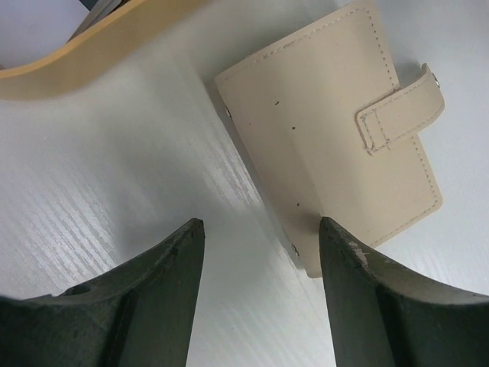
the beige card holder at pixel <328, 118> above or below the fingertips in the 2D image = above
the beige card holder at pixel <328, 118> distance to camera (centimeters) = 14.2
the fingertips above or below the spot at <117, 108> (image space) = below
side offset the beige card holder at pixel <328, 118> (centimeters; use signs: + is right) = +2.9
